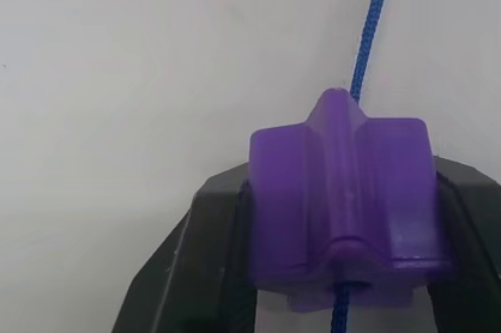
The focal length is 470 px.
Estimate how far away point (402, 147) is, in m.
0.080
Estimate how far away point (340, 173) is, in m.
0.072
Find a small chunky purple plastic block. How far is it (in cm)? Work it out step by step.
Pixel: (343, 180)
Edge pixels: (253, 203), (437, 194)
Span in the image = √((437 − 253)² + (203 − 194)²) = 184 px
Real span ≈ 3.0 cm
Depth = focal length × real span / span in the image = 470 × 3.0 / 184 = 7.7 cm
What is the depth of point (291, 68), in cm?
11.6
